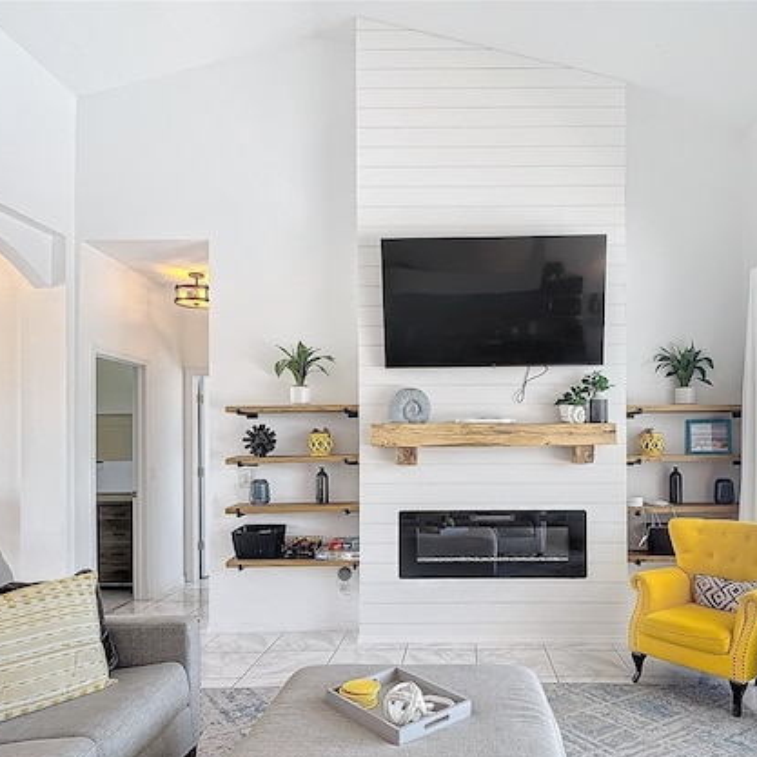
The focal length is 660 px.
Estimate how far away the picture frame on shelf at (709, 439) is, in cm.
462.1
